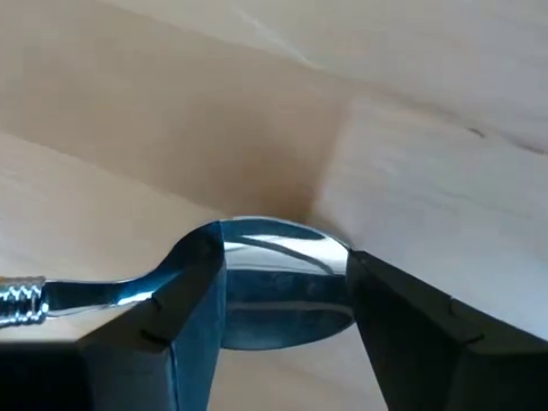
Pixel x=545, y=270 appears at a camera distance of 9.9 centimeters.
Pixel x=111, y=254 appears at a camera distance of 11.8 centimeters.
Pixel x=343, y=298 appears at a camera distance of 10.6 centimeters.
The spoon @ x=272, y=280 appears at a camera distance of 10.4 centimeters.
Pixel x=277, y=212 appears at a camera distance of 10.4 centimeters.
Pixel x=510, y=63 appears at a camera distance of 8.3 centimeters.
